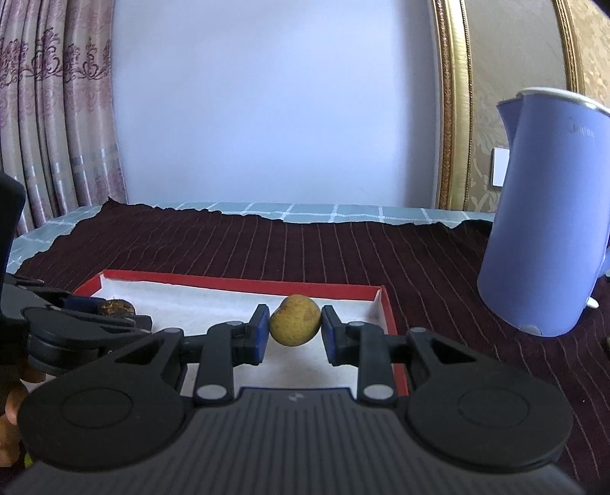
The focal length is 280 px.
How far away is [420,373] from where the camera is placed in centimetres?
6.7

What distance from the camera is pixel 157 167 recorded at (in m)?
0.970

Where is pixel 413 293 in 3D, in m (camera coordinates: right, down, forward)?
(0.124, 0.054, 0.280)

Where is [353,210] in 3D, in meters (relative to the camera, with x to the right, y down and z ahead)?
(0.108, -0.061, 0.535)

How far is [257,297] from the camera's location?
256 mm

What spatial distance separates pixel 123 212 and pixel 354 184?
61.4cm

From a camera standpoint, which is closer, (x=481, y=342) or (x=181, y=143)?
(x=481, y=342)

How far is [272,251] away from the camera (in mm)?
384

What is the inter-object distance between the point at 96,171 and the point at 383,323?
1.262m

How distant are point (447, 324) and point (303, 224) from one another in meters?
0.289

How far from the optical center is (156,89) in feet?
2.735

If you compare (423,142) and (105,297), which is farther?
(423,142)

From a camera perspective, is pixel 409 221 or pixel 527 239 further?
pixel 409 221

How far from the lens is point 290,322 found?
0.125m

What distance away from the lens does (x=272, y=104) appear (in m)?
0.741

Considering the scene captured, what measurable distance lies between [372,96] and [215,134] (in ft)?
1.620

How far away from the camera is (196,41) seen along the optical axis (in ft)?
2.349

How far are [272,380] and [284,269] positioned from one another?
167mm

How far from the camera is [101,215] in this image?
0.591 metres

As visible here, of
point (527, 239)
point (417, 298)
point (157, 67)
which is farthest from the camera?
point (157, 67)

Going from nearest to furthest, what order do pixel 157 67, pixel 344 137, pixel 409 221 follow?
pixel 409 221 → pixel 344 137 → pixel 157 67

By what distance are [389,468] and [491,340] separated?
0.769 ft

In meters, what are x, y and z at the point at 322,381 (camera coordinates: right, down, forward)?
(0.019, 0.100, 0.186)
